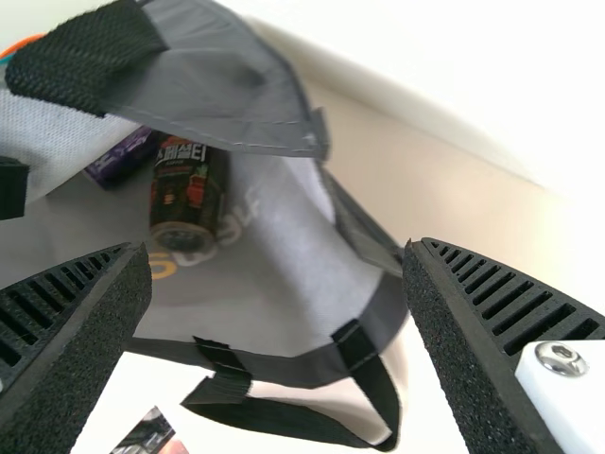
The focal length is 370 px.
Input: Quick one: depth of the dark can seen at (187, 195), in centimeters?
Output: It's 35.3 cm away.
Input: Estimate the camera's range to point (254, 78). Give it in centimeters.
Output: The camera is 16.3 cm from point (254, 78).
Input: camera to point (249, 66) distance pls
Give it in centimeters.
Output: Its depth is about 16.7 cm.
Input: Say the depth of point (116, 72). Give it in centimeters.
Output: Depth: 12.4 cm.
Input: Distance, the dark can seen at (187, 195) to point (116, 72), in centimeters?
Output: It comes to 23.5 cm.
